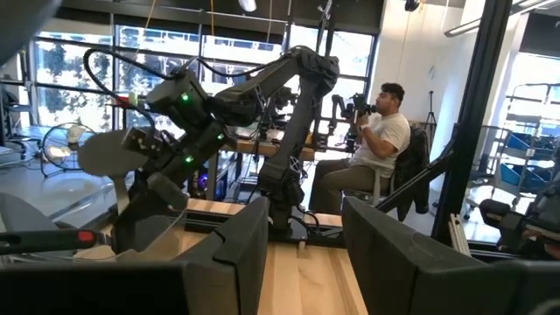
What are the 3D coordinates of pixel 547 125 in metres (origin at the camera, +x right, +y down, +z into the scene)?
(3.259, -0.425, 3.440)

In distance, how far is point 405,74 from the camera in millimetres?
3736

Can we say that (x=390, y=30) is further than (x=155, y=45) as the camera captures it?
No

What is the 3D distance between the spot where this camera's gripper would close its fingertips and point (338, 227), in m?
0.59

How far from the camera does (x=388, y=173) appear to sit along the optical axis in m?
2.22

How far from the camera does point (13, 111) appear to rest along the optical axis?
3.68 meters

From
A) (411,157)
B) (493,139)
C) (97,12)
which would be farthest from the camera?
(97,12)

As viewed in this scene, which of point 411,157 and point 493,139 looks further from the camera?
point 493,139

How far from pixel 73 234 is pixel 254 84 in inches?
13.46

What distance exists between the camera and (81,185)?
2995 mm

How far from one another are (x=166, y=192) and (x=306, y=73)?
0.39 m

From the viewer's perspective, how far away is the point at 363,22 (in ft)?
12.56

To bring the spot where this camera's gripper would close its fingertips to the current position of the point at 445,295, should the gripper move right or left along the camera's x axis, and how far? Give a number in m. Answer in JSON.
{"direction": "right", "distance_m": 0.019}

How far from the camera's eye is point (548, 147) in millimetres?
3444

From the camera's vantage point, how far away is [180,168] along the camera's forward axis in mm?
406

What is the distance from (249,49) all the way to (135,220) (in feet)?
13.18

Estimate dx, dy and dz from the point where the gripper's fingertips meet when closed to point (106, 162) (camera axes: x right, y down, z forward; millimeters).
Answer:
(-246, -16, 269)

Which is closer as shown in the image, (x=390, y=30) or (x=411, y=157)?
(x=411, y=157)

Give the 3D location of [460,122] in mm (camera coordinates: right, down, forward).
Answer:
(363, -77, 570)

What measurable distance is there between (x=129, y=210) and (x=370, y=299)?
0.39 metres

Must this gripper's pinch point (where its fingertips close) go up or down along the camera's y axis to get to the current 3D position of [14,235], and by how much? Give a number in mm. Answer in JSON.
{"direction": "down", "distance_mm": 58}

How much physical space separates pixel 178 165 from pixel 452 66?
4197 mm

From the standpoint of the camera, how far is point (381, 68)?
12.421 feet

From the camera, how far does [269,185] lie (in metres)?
0.59

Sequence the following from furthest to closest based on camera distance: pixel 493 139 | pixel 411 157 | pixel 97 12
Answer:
pixel 97 12
pixel 493 139
pixel 411 157

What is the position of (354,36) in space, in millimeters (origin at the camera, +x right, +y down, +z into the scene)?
(1006, -1708, 3888)

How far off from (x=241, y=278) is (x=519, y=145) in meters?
4.56
